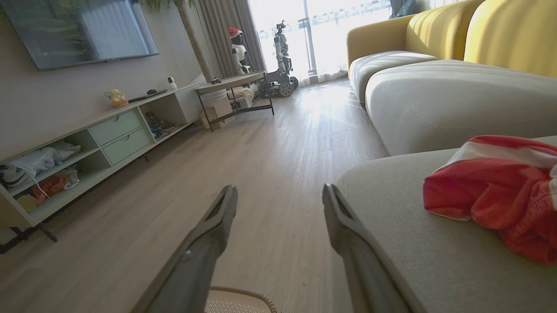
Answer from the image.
At what distance from the camera does the surface at (388, 68) appear in centimeters? Roughly is fine. Don't use digits.
One hundred fifty-four centimetres
Find the distance between the surface at (151, 210) and the camera. Give it in centimeters. Roughly is fine. Don't use digits.
One hundred twenty-one centimetres
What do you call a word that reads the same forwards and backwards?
A palindrome
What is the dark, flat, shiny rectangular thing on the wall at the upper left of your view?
It is a television mounted on the wall.
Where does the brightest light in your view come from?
The brightest light comes from the curtained windows at the far end of the room.
Between the surface at (364, 27) and the seat @ (413, 243), which is nearer the lens?
The seat @ (413, 243)
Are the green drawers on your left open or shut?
The green drawers are shut.
What's the spatial distance between the surface at (365, 128) and the seat @ (413, 243) in centimeters? Roughly is fine. Don't use digits.
One hundred thirty-six centimetres
